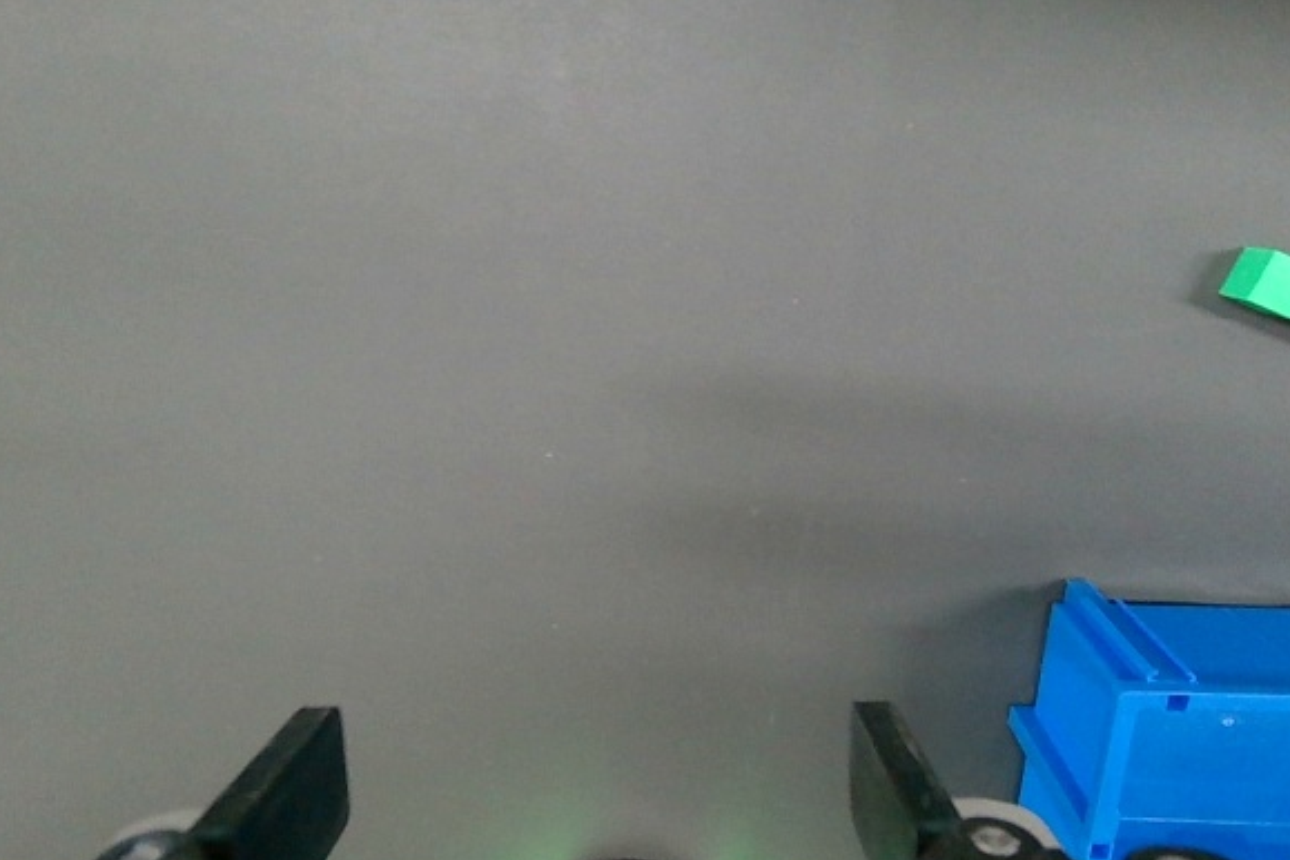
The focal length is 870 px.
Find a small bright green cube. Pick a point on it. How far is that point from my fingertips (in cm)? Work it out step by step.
Where the fingertips would meet: pixel (601, 761), depth ≈ 16.4 cm
Small bright green cube: pixel (1275, 281), depth ≈ 54.9 cm
Ahead = object depth - fingertip depth = 54.9 - 16.4 = 38.5 cm
Right of the fingertips ≈ 40.9 cm
Down from the fingertips ≈ -16.1 cm
Straight-line distance = √(ahead² + right² + down²) = √(38.5² + 40.9² + (-16.1)²) = 58.4 cm
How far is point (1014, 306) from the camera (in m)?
0.598
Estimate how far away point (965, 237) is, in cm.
58.5
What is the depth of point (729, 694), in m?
0.701
